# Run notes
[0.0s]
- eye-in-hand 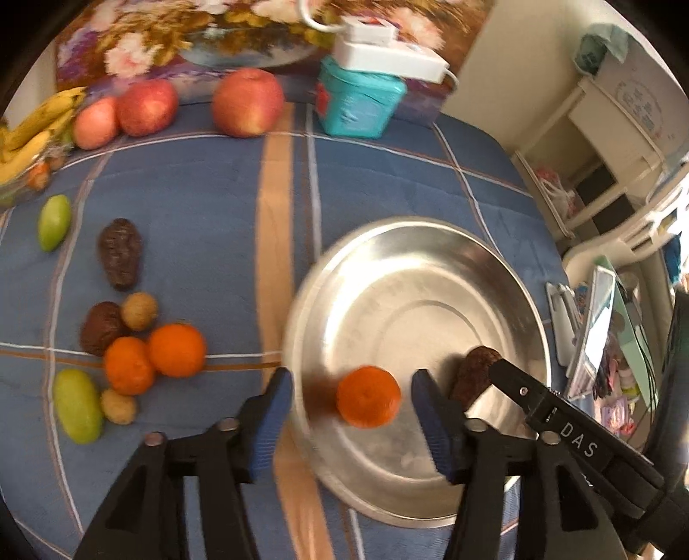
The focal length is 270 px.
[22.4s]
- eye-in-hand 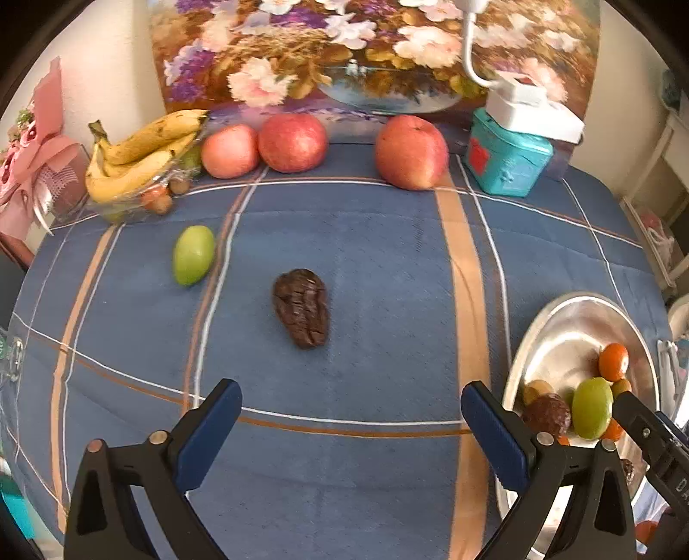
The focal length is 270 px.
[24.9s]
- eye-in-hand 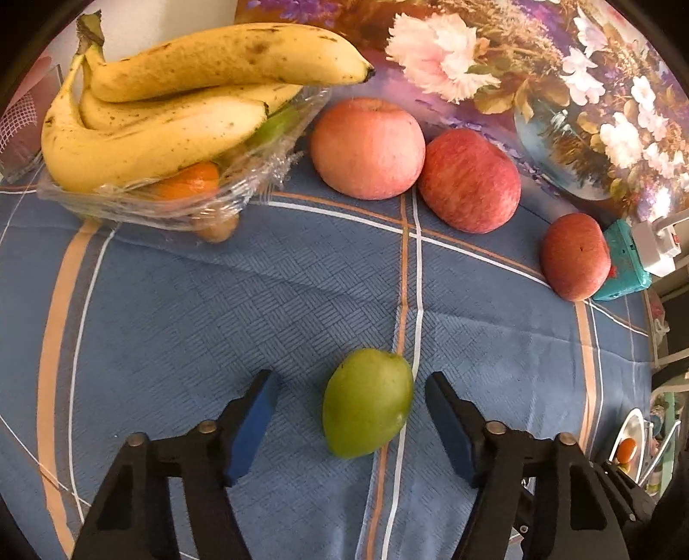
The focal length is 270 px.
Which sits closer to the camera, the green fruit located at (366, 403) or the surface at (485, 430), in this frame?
The surface at (485, 430).
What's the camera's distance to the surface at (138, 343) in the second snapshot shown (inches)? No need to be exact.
7 in.
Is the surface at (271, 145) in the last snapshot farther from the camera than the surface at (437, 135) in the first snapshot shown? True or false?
False.
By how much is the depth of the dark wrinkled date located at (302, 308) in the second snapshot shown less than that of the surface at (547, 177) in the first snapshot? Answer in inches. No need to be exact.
8 in.
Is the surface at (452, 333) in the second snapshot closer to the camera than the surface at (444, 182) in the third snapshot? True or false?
False.
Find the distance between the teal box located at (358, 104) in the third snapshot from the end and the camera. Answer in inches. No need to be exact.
8 in.
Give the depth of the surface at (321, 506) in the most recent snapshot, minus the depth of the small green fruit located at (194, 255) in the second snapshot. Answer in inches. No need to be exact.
-3 in.
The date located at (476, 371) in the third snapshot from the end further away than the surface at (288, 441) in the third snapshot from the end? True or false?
True.
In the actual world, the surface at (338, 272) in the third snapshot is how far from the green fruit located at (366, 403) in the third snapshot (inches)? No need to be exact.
3 in.
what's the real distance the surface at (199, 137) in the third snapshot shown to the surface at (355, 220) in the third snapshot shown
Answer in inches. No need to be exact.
4 in.
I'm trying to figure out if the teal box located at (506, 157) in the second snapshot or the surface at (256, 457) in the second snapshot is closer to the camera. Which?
The surface at (256, 457) in the second snapshot.
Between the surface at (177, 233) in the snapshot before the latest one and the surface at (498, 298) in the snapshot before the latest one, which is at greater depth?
The surface at (177, 233) in the snapshot before the latest one.
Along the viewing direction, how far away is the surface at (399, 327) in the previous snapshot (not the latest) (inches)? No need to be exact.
7 in.
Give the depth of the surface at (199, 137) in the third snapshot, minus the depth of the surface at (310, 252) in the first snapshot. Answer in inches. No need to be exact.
-4 in.
